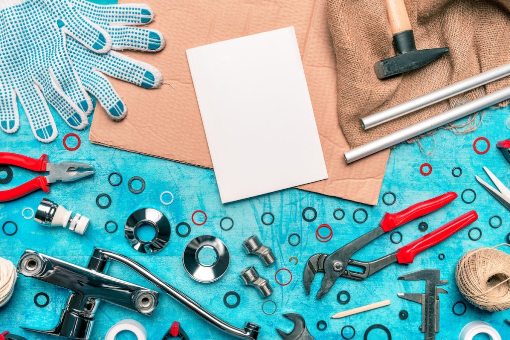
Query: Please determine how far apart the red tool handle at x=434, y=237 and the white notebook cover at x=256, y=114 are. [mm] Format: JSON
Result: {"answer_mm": 290}
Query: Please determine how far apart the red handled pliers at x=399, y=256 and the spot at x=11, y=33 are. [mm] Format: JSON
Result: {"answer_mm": 585}
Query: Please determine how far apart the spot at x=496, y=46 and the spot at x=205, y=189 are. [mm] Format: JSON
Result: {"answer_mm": 432}
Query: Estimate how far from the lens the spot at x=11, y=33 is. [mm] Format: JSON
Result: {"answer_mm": 820}
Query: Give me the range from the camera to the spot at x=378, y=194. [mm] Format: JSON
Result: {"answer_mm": 862}
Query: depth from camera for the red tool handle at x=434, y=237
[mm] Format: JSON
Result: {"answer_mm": 856}
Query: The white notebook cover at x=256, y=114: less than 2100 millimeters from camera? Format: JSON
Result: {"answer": true}
